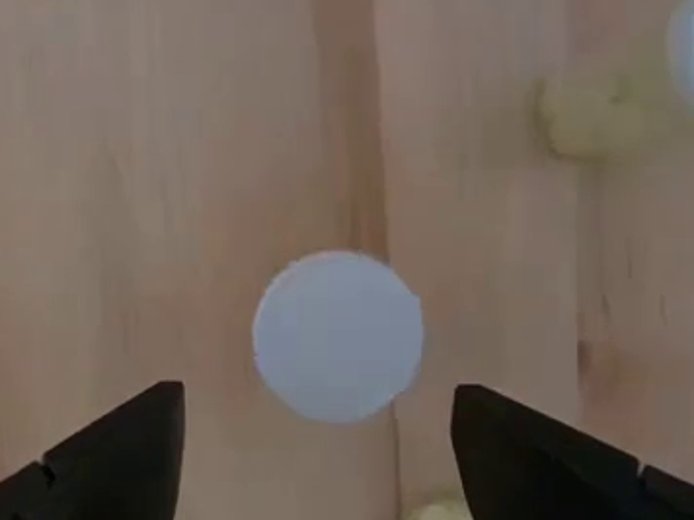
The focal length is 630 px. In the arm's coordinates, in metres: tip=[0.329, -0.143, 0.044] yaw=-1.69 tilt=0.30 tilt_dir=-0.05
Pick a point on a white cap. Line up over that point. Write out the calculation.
White cap: pixel (336, 328)
Spot straight below the gripper: (327, 417)
Offset right in the image: about 0.001 m
Offset up in the image: about 0.016 m
Image right, in the arm's axes = (cos(yaw), sin(yaw)) = (cos(-1.69), sin(-1.69)) = (-0.119, -0.993)
Image up, in the arm's axes = (-sin(yaw), cos(yaw)) = (0.993, -0.119)
Move = offset right * image right + offset up * image up = 0.001 * (-0.119, -0.993) + 0.016 * (0.993, -0.119) = (0.016, -0.003) m
Goal = tip + move = (0.329, -0.143) + (0.016, -0.003) = (0.345, -0.146) m
Length of the move = sqrt(0.016^2 + (-0.003)^2) = 0.016 m
Lined up already (within 0.02 m)? 0.016 < 0.02, so yes
